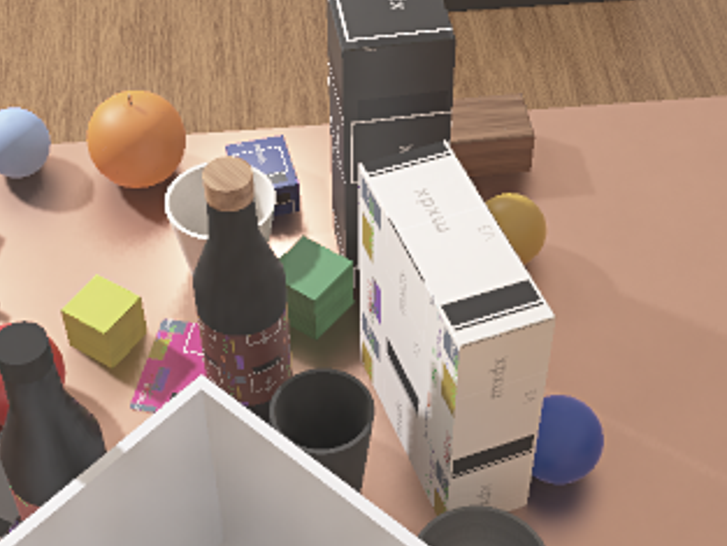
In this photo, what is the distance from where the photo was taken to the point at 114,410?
99.3cm

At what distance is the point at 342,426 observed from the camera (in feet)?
3.022

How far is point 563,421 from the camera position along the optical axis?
2.991 feet

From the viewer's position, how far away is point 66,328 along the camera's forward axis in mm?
1016

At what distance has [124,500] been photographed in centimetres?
79.0

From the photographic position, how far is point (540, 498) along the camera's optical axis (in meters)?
0.942

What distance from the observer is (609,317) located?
104.9cm

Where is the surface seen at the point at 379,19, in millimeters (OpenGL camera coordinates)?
(11, 166, -915)

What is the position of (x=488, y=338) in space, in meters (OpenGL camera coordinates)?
(0.070, -0.037, -0.780)

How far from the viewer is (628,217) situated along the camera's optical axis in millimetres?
1119

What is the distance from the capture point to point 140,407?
3.258ft
